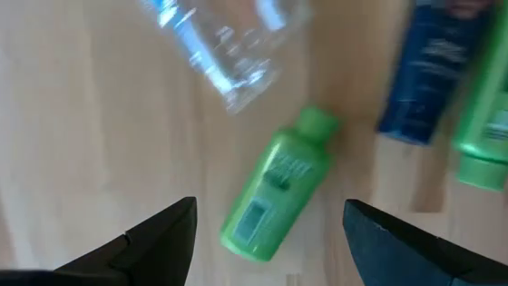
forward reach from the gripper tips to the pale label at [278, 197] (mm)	52
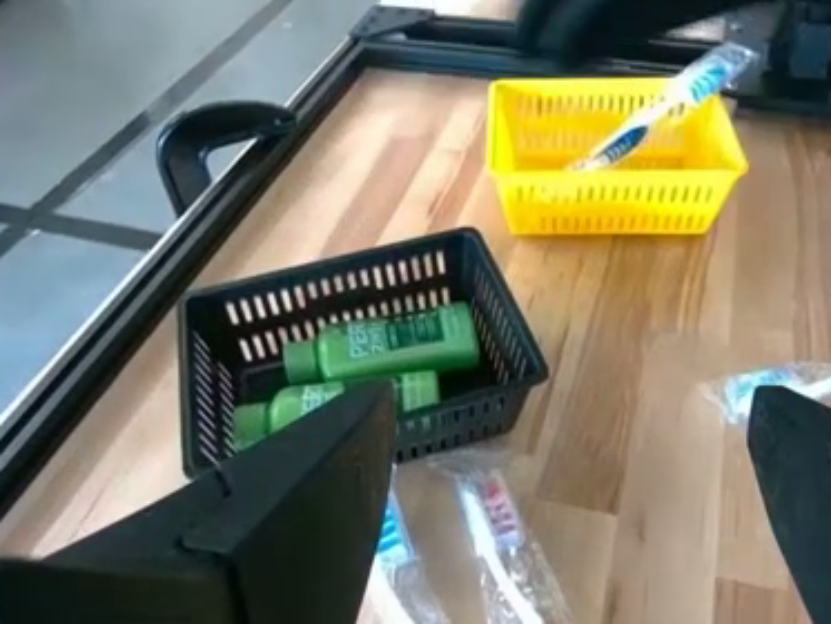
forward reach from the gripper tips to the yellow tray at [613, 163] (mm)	373
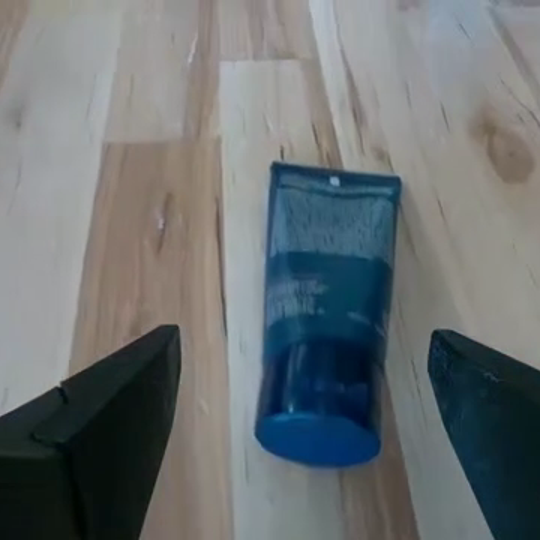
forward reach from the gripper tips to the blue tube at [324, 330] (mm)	7
